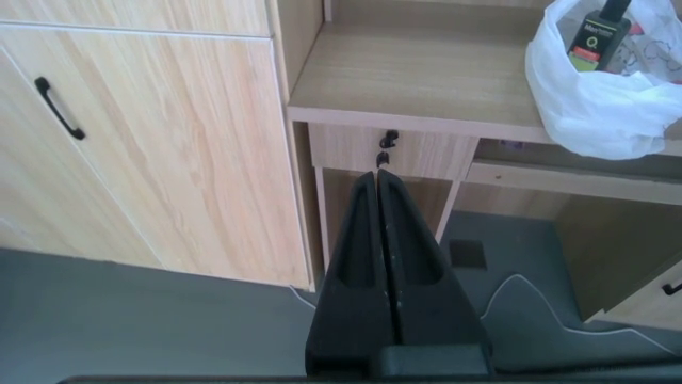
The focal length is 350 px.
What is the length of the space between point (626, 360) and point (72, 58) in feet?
4.251

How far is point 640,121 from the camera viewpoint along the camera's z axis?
1.369ft

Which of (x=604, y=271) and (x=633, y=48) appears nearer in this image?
(x=633, y=48)

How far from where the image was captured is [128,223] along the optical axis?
2.600 feet

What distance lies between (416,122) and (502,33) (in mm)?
319

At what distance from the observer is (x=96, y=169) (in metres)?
0.664

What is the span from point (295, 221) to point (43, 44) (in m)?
0.466

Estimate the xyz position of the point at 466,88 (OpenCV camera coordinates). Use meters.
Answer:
(0.200, -0.183, 0.549)

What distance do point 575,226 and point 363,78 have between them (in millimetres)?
799

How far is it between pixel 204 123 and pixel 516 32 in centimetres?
58.9

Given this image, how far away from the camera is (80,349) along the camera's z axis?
2.870 feet

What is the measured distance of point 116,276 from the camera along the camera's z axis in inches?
38.70

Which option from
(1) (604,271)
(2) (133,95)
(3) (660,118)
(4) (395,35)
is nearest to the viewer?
(3) (660,118)

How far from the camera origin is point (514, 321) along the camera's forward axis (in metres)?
0.934

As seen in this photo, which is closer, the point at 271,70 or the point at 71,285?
the point at 271,70

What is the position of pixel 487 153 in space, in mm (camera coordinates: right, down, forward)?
(244, -85, 576)

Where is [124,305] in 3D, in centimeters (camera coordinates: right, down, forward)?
(-56.1, 26.2, 93.7)

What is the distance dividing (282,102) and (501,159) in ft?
1.173

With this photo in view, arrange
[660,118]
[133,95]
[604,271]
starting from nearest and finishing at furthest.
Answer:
[660,118]
[133,95]
[604,271]

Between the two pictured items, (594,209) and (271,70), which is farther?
(594,209)

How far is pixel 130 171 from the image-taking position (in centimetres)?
65.6

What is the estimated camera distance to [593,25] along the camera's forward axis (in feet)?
1.705

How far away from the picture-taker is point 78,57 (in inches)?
19.48
